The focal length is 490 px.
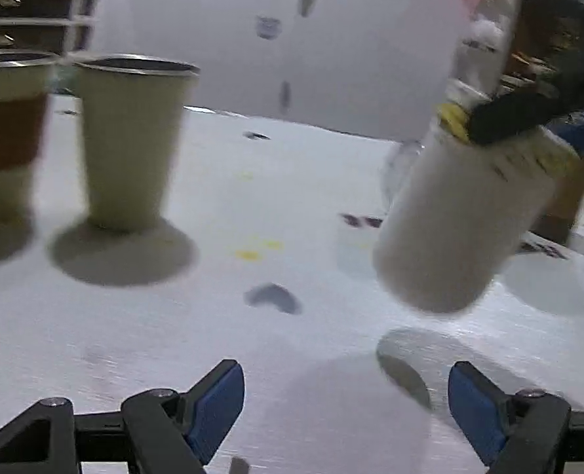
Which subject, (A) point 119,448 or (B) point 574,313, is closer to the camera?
(A) point 119,448

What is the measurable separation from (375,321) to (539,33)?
12.709 ft

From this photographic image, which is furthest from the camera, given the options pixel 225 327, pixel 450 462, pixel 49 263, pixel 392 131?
pixel 392 131

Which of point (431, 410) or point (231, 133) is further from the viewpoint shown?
point (231, 133)

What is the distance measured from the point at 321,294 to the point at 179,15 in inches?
45.14

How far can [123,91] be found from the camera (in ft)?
0.878

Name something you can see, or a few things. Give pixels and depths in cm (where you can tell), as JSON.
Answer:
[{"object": "white table", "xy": [19, 368], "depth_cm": 18.3}, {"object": "white paper cup", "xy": [462, 215]}]

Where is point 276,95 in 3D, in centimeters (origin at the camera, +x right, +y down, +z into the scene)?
(-4.6, -38.8, 130.7)

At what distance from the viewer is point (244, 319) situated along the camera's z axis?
251 mm

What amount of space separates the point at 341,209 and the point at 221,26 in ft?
3.229

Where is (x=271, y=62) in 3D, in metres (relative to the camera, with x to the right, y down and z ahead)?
(-0.064, -0.470, 1.267)

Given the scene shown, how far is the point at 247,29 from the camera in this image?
1225 millimetres

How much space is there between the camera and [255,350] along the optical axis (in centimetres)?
22.8

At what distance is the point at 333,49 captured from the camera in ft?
4.144

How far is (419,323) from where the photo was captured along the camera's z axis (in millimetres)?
275

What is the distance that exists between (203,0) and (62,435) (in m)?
1.300

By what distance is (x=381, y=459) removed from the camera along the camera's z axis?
0.175 metres

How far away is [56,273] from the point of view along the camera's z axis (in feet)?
0.835
